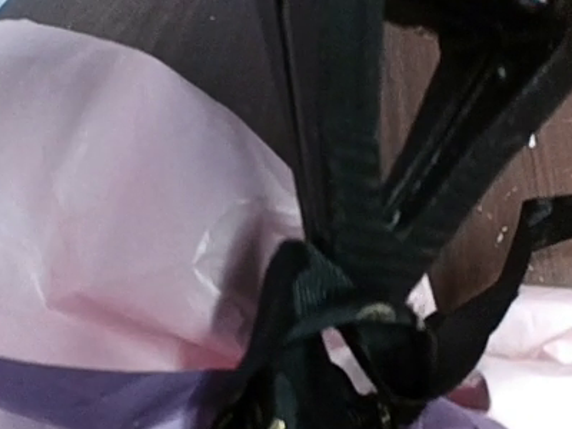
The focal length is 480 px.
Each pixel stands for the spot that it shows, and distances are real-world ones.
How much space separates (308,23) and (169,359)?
0.099 metres

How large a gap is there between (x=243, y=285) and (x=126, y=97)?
0.084 meters

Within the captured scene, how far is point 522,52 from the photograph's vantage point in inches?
2.94

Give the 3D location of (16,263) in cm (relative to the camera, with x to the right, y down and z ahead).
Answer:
(-8.5, 1.3, 13.5)

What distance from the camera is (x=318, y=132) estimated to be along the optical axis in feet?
0.229

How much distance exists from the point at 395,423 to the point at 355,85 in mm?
85

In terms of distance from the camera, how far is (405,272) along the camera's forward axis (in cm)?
8.2

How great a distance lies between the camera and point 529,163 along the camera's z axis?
211 millimetres

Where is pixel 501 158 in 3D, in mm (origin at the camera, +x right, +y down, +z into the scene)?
(37, -11, 78)

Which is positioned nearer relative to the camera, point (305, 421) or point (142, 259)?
point (305, 421)

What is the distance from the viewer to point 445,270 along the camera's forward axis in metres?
0.189

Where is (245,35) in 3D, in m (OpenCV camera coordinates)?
(-0.029, -0.120, 0.308)

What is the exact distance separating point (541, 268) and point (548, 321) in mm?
76

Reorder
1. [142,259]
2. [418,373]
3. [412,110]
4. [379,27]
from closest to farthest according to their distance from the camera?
[379,27], [418,373], [142,259], [412,110]

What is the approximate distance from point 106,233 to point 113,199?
0.037ft

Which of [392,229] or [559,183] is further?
[559,183]

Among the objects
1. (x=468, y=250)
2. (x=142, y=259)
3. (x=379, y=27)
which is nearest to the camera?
(x=379, y=27)

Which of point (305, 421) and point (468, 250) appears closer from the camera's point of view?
point (305, 421)

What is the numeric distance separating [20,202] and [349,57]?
0.402 feet

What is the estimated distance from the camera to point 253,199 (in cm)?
12.8

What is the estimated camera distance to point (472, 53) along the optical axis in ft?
0.279

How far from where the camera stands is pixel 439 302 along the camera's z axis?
18.2 centimetres

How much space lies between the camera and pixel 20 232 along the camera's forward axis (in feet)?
0.453
